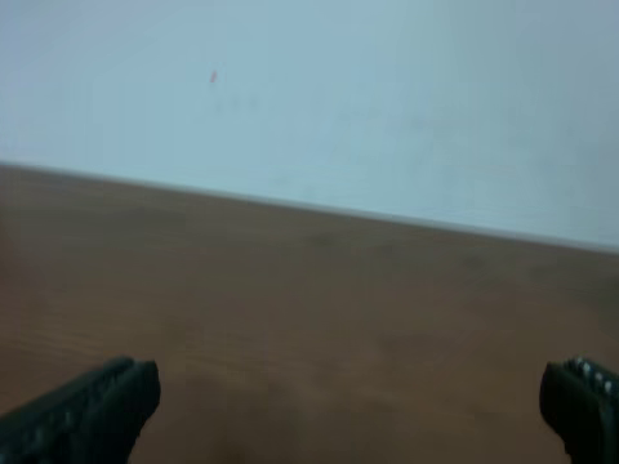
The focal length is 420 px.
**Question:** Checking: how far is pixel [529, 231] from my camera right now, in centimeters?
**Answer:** 59.6 cm

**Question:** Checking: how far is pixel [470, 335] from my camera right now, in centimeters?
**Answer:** 39.6 cm

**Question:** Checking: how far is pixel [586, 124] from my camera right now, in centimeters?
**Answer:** 52.1 cm

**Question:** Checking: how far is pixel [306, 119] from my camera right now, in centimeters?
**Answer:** 57.7 cm

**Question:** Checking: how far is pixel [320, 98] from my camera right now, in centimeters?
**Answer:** 56.2 cm

